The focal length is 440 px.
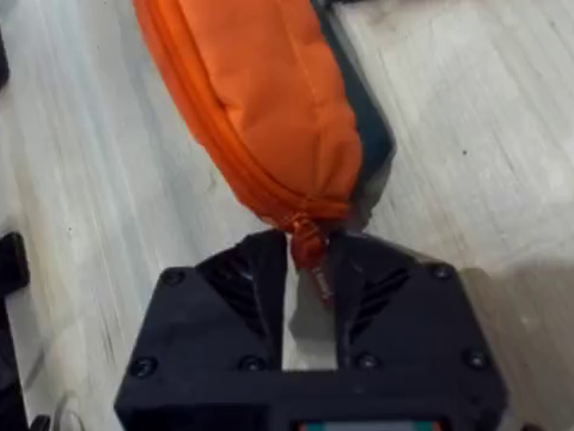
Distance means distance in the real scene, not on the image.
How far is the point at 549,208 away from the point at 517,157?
25 millimetres

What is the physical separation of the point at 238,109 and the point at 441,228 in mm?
106

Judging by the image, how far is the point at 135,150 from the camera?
0.301 meters

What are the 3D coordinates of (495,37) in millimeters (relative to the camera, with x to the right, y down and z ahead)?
(92, -78, 187)

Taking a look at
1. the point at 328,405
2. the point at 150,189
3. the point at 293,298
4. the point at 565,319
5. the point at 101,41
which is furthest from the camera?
the point at 101,41

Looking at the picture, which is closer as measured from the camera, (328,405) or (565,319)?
(328,405)

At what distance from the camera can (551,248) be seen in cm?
17.4

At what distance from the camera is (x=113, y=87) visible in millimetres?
316

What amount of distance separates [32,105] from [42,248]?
117mm

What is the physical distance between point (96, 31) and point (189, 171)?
0.474 feet

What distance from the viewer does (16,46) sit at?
380mm

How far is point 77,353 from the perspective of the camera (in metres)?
0.325

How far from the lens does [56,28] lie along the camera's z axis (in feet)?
1.154

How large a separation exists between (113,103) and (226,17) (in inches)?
7.40

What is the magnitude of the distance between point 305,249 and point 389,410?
0.339ft

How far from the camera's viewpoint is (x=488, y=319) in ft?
0.607

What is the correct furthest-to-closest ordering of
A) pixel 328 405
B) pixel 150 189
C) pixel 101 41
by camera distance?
1. pixel 101 41
2. pixel 150 189
3. pixel 328 405

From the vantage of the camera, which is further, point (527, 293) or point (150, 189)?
point (150, 189)

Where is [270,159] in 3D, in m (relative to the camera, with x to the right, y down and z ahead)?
(-0.007, -0.023, 0.183)

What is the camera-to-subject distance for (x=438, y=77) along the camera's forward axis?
19.9 cm

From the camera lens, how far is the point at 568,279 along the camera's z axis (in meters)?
0.170

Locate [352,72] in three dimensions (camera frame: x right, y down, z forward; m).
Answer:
(0.032, -0.071, 0.215)
